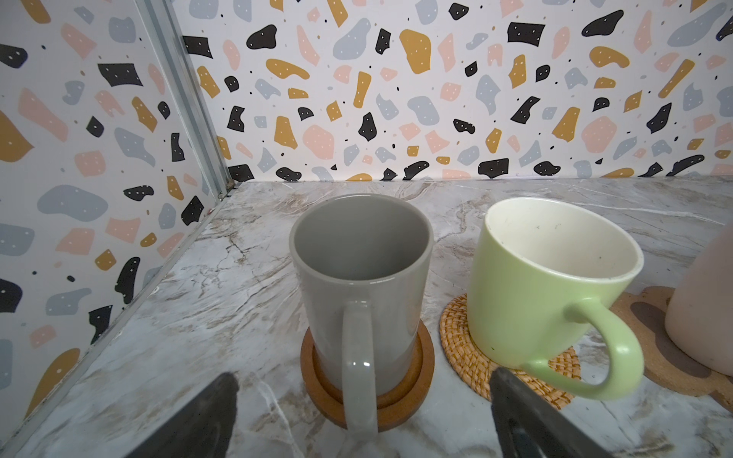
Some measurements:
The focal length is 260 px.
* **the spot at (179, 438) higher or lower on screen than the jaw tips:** Lower
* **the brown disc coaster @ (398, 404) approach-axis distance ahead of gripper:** 5.3 cm
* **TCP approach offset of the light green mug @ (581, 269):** 9.2 cm
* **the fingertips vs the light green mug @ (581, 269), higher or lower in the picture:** Lower
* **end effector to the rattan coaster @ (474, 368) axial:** 7.9 cm
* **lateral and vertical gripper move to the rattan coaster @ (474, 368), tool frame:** 9.2 cm to the right / 8.9 cm down
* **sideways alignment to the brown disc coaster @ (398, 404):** 2.8 cm to the right
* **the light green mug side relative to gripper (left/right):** Right
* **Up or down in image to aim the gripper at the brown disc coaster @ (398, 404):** Down
